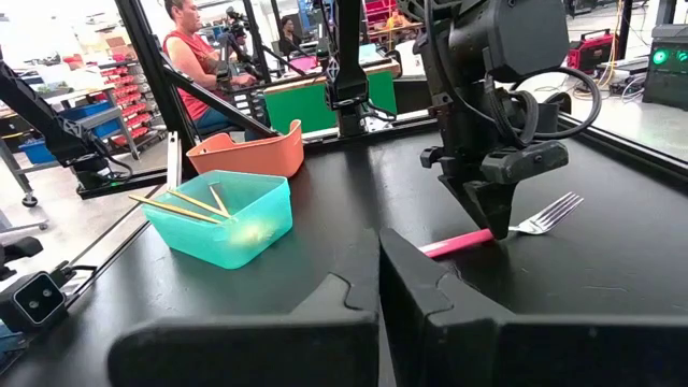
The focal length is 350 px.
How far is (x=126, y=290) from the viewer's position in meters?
0.420

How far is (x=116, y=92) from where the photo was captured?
3904mm

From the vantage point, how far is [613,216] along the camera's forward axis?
36.0 centimetres

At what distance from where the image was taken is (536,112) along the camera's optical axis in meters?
0.301

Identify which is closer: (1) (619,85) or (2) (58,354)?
(2) (58,354)

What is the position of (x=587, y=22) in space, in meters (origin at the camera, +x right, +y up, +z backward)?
(3.318, 2.283, -4.680)

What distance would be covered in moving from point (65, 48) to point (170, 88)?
4.359 metres

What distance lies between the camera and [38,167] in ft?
11.103

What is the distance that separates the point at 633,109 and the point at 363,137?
325.9cm

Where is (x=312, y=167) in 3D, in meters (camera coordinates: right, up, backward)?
(-0.058, 0.047, -0.686)

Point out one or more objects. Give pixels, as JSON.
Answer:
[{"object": "table", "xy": [355, 231]}]

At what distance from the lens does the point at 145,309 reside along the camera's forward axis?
0.378 m

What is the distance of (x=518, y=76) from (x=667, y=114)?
3.384 m

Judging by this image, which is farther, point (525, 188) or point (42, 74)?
point (42, 74)

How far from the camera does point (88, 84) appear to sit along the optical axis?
3.539m

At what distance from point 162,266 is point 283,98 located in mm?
1620

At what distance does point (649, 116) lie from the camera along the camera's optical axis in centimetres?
268.4

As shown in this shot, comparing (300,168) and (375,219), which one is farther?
(300,168)
